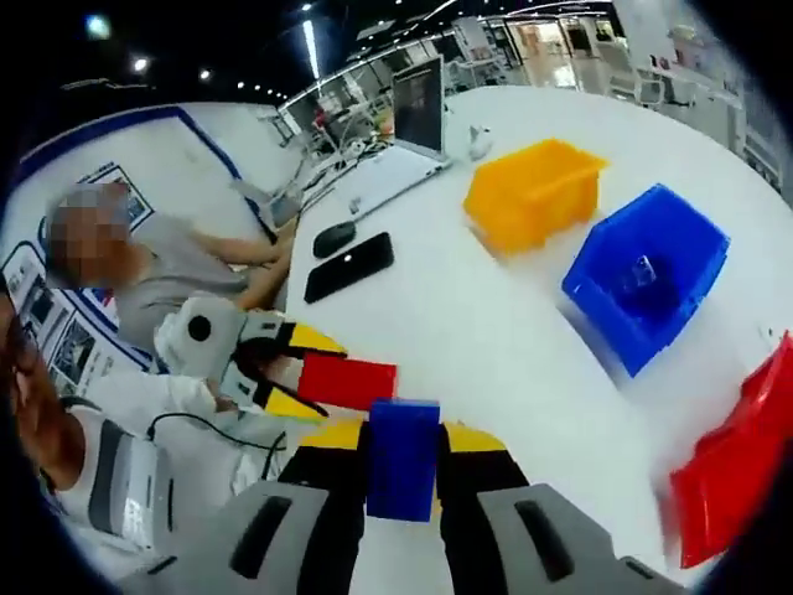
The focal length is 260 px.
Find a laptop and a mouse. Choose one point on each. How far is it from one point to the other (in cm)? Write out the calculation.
Laptop: at (416, 114), depth ≈ 53.2 cm
Mouse: at (332, 237), depth ≈ 48.2 cm
Gap across the image ≈ 38.0 cm
Depth gap = 53.2 − 48.2 = 5.0 cm
Total distance = √(gap across the image² + depth gap²) = √(38.0² + 5.0²) = 38.3 cm
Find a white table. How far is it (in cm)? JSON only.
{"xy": [496, 322], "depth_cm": 25.6}
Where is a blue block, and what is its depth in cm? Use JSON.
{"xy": [403, 454], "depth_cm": 9.6}
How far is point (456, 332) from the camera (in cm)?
27.1
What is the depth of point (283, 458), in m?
0.393
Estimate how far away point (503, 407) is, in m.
0.203
